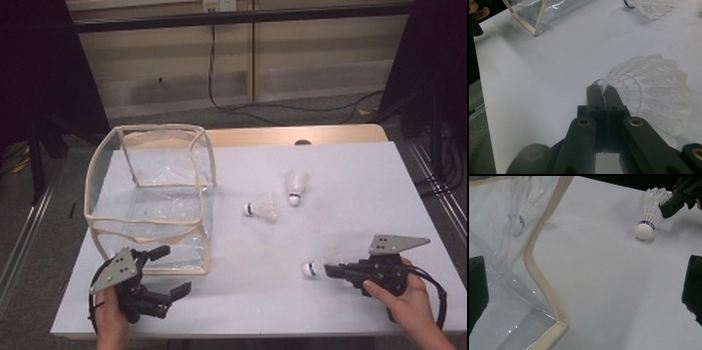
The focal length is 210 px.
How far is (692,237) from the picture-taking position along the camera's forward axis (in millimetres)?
376

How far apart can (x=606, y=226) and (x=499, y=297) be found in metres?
0.226

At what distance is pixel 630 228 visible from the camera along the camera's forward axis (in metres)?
0.366

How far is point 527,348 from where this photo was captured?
156 mm

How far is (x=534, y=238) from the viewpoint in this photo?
0.156 meters

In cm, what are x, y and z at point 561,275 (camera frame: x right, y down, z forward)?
(-2.8, 1.4, 23.5)

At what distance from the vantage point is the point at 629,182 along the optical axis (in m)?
0.709

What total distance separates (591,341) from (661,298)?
3.81 inches

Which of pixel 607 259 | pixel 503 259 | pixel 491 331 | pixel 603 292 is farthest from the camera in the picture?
pixel 607 259

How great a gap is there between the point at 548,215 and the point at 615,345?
114mm

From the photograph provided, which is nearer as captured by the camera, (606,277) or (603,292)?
(603,292)

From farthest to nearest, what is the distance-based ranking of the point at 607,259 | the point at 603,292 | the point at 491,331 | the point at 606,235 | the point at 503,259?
the point at 606,235 → the point at 607,259 → the point at 503,259 → the point at 603,292 → the point at 491,331

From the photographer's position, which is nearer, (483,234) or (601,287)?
(601,287)

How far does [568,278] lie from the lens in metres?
0.232

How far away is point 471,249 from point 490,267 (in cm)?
4.9

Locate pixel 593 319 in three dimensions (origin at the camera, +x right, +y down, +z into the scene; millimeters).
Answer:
(6, 50, 191)

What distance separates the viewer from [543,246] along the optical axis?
0.280 meters

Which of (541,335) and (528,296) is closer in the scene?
(541,335)

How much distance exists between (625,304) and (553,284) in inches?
2.94

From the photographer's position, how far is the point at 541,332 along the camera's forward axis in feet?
0.556

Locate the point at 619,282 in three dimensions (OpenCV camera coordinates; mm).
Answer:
(37, 21, 240)

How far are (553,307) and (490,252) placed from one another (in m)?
0.128

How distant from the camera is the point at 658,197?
1.124ft
